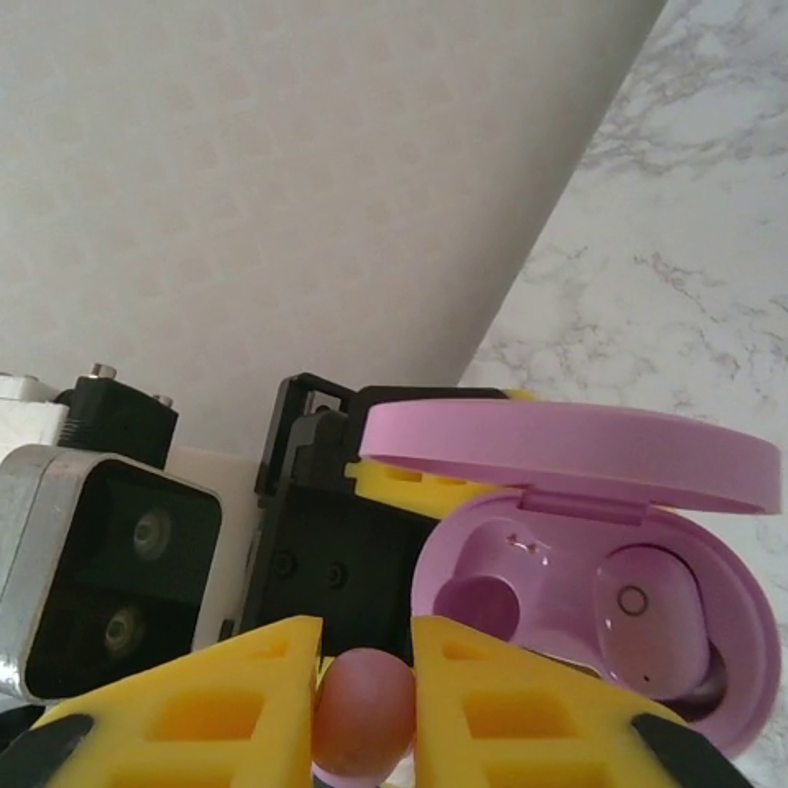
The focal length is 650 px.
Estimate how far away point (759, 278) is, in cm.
46.2
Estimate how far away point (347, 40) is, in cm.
60.6
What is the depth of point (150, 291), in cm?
62.0
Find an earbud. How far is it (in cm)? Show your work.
Position in the image: (647, 595)
Opposite edges: (636, 547), (663, 697)
Span in the image = √((663 - 636)² + (697 - 547)²) = 152 px
Physical span ≈ 2.1 cm
Depth = focal length × physical span / span in the image = 650 × 2.1 / 152 = 9.0 cm
